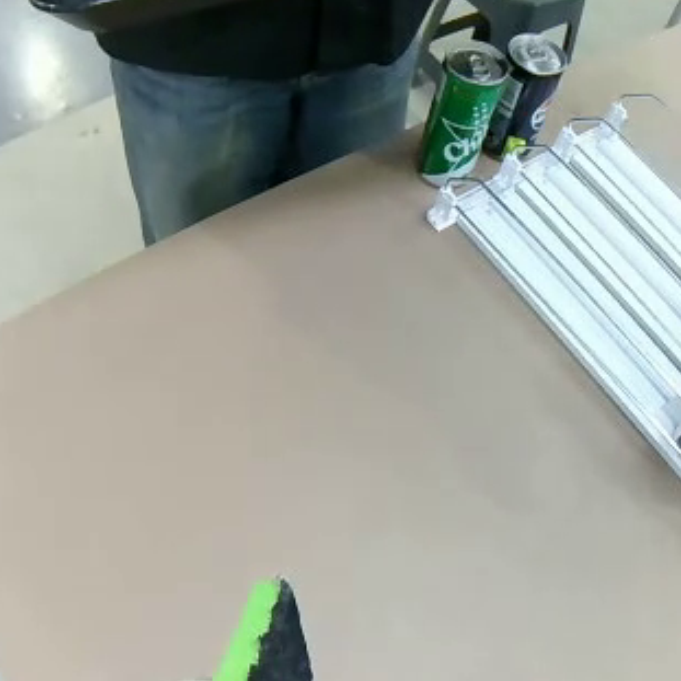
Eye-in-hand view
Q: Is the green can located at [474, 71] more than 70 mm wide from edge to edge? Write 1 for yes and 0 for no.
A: 0
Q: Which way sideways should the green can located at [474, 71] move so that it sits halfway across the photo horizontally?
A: Left
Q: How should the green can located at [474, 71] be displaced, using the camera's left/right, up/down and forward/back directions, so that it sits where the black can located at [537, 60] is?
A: 55 mm to the right, 29 mm up, 45 mm forward
